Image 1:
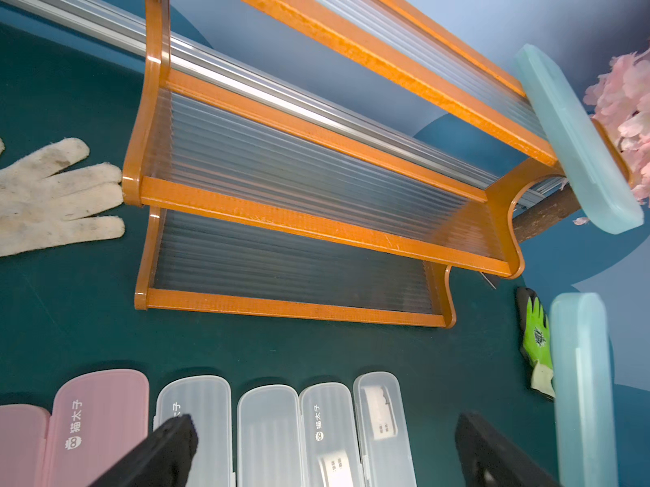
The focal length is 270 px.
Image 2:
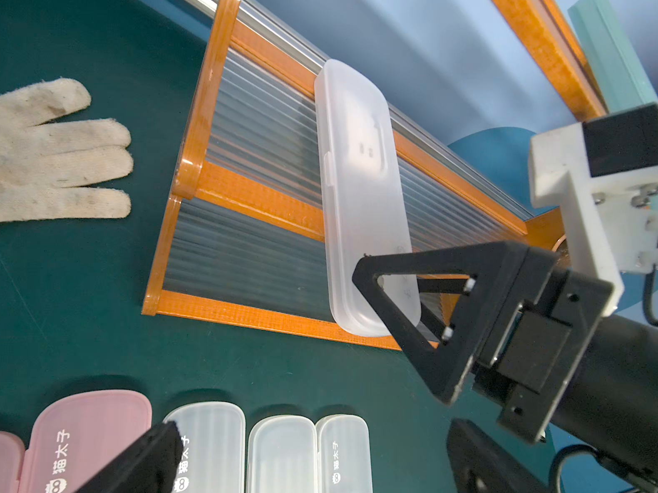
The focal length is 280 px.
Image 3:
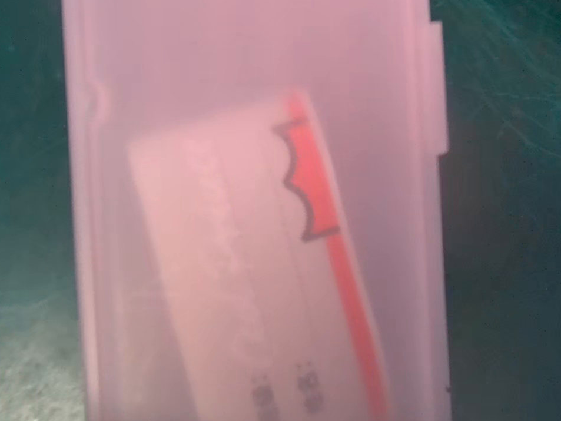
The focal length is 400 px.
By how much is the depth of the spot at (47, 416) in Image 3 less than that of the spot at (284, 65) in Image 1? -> 0.327 m.
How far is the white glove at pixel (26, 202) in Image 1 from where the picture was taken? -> About 0.300 m.
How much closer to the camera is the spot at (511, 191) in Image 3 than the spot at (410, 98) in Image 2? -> 0.282 m.
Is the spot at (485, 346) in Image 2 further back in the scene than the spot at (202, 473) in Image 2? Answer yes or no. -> No.
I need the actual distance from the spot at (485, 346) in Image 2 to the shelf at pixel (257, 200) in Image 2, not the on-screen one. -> About 0.137 m.
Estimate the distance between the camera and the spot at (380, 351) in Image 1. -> About 0.424 m.
